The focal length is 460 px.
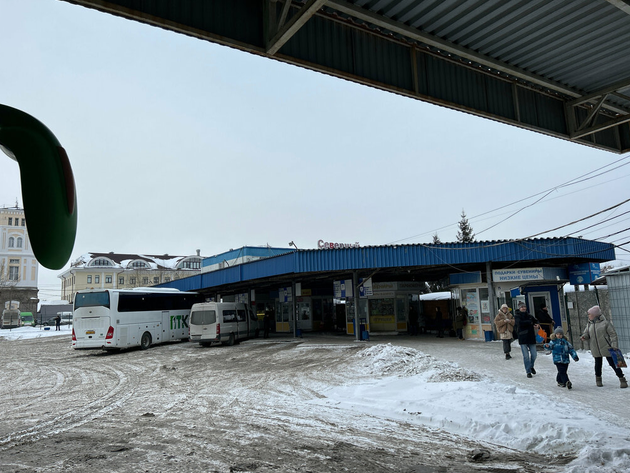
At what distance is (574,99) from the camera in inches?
393

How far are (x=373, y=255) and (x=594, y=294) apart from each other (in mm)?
9898

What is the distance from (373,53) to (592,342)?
7.75 m

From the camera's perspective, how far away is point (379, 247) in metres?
23.6

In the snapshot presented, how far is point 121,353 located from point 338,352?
38.3ft

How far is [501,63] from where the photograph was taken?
27.0ft

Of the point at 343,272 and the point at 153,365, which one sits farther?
the point at 343,272

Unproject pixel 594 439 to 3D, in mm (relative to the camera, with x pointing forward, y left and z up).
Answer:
(6072, -3684, -2673)

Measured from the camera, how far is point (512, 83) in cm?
931

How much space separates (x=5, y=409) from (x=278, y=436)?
6.84 m

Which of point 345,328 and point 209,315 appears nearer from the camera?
point 209,315

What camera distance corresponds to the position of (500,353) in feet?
54.7

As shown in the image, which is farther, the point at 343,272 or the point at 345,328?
the point at 345,328

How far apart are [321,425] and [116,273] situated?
76441 millimetres

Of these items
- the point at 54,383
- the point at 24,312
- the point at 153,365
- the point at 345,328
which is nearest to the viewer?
the point at 54,383

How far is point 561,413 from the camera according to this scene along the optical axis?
733 cm

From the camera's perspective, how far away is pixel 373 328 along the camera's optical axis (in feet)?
96.3

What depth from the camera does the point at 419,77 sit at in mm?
8331

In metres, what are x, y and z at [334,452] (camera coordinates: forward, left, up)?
(6.32, -0.27, -2.96)

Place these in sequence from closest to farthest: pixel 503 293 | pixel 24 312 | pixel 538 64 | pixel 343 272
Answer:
pixel 538 64, pixel 503 293, pixel 343 272, pixel 24 312

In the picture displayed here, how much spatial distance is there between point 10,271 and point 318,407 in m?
72.5

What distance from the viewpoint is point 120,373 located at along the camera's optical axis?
51.9 ft

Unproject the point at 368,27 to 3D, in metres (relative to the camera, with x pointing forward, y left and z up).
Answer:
(7.72, -0.90, 3.49)
